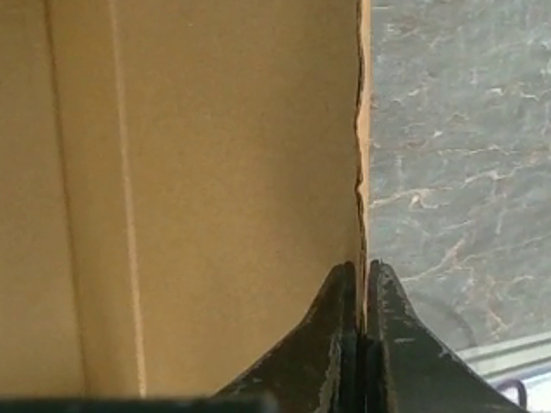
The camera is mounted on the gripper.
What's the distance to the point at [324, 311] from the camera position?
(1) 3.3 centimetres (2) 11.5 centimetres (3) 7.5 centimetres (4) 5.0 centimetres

2

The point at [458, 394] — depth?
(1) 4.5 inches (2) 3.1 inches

2

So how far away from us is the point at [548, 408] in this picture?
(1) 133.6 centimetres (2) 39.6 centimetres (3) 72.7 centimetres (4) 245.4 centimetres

3

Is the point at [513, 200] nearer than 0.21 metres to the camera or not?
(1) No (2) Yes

1

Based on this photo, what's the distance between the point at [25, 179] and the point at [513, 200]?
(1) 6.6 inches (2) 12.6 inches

2

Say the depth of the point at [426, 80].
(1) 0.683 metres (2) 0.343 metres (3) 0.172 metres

2

